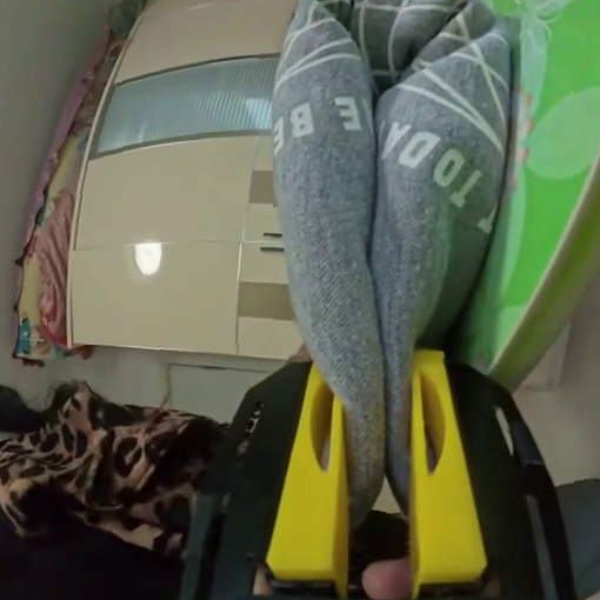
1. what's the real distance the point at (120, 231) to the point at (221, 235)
around 0.55 metres
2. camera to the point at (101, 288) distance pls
around 1.57 metres
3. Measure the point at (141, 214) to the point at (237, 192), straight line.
around 0.48 metres
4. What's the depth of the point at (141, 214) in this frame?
around 1.53 metres
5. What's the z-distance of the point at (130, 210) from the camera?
around 1.55 metres
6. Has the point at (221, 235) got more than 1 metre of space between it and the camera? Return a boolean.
true
